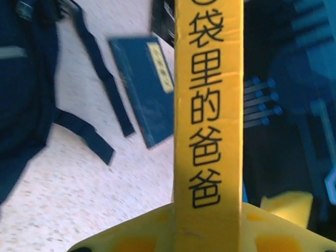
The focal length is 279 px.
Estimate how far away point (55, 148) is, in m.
0.319
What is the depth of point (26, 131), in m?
0.256
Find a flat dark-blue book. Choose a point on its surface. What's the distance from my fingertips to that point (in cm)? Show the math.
Where the fingertips would meet: at (206, 218), depth: about 9.3 cm
Flat dark-blue book: at (142, 88), depth: about 46.7 cm
Forward = object depth - fingertip depth = 46.7 - 9.3 = 37.4 cm
Right of the fingertips: about -10.2 cm
Down from the fingertips: about -8.1 cm
Straight-line distance = sqrt(forward^2 + right^2 + down^2) = sqrt(37.4^2 + (-10.2)^2 + (-8.1)^2) = 39.6 cm
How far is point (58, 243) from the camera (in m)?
0.296
